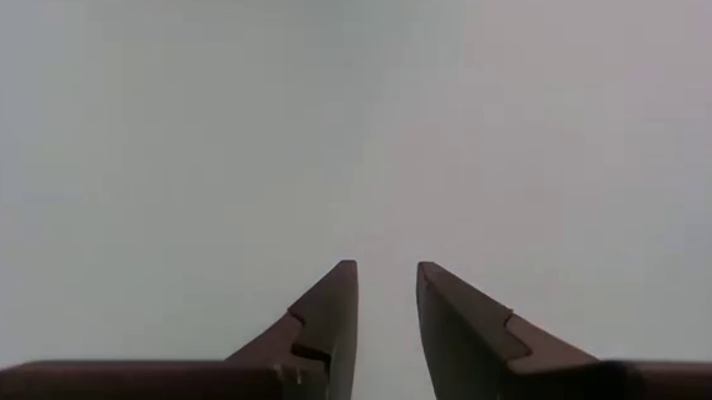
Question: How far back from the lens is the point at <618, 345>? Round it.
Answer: ~20cm.

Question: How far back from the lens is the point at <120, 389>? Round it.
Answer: ~3cm.

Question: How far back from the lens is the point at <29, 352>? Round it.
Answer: ~16cm.

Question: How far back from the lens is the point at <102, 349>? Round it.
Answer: ~16cm.

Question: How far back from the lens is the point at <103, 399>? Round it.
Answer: ~3cm.

